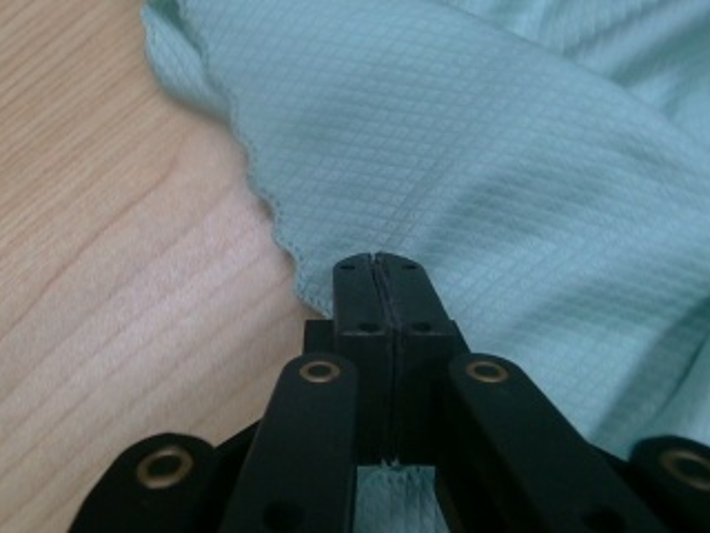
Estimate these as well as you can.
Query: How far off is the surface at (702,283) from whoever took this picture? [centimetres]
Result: 9.5 centimetres, roughly.
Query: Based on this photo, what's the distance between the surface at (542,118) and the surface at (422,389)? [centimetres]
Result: I'd say 5.5 centimetres.
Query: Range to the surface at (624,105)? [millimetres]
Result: Its depth is about 92 millimetres.
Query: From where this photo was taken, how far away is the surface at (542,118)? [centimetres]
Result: It's 9.2 centimetres away.
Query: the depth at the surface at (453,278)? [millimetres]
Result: Roughly 97 millimetres from the viewpoint.
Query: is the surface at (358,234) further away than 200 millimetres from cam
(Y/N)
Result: N
